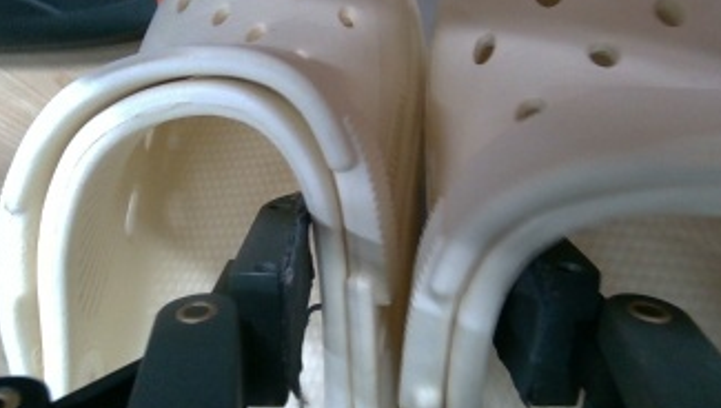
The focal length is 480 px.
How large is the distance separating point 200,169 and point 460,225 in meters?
0.14

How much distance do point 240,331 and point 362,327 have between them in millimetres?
25

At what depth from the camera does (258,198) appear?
18.7 centimetres

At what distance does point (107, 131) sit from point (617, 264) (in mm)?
146

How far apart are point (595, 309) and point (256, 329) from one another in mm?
52

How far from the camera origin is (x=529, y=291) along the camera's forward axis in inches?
2.93

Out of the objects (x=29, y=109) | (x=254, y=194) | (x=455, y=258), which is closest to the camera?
(x=455, y=258)

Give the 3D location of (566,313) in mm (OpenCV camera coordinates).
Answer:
(31, 16, 72)

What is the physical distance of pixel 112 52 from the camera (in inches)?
10.50

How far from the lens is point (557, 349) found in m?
0.07

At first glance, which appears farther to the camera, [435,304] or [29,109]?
[29,109]

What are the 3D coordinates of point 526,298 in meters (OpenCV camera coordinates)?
(0.026, 0.015, 0.075)

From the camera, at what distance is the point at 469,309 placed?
73 mm

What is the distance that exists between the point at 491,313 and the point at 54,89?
0.28 metres

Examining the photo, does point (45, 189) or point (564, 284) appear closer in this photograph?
point (564, 284)

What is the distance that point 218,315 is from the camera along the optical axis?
0.227 feet

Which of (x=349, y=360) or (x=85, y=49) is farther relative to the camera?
(x=85, y=49)

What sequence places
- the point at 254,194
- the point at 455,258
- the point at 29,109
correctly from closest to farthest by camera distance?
the point at 455,258 < the point at 254,194 < the point at 29,109

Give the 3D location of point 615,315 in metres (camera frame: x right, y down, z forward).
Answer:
(0.036, 0.016, 0.069)

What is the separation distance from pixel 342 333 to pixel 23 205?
71 mm

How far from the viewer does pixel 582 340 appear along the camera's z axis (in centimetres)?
7.3

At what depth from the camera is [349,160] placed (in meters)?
0.08

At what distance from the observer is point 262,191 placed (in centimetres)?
18.7
